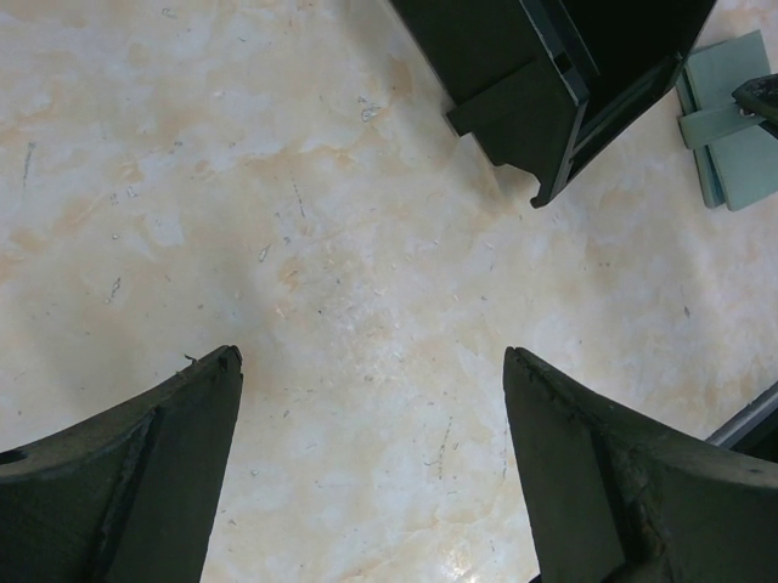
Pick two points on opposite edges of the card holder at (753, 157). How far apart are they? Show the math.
Real span ≈ 10.6 cm
Edge pixels: (712, 44), (750, 204)
Span in pixels = √((750 - 712)² + (204 - 44)²) = 164 px
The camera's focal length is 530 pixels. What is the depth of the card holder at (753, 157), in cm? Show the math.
Distance = focal length · real span / span in pixels = 530 · 10.6 / 164 = 34.3 cm
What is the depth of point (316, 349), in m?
0.243
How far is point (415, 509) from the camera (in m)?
0.262
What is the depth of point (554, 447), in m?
0.107
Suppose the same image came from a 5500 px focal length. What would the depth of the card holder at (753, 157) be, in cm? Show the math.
Distance = focal length · real span / span in pixels = 5500 · 10.6 / 164 = 355.5 cm
